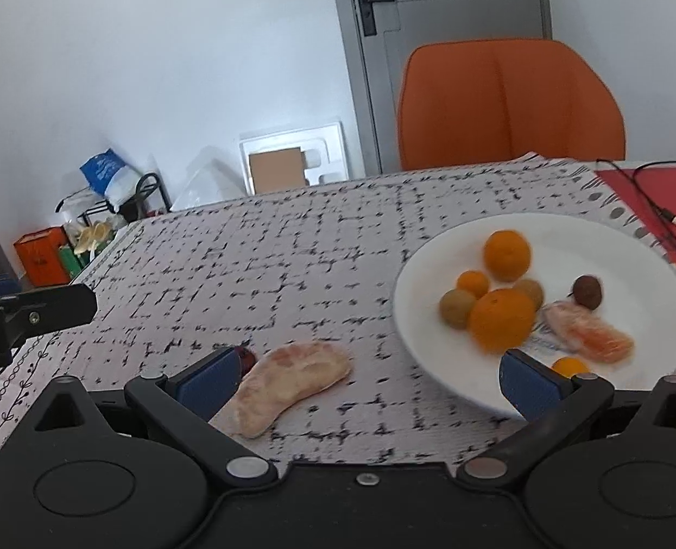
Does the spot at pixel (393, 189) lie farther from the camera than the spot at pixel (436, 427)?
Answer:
yes
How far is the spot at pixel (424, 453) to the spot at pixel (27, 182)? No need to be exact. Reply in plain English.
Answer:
My estimate is 268cm.
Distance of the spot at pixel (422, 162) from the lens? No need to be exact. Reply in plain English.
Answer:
I'd say 67cm.
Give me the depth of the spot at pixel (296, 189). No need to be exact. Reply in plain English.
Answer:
It's roughly 55cm from the lens.
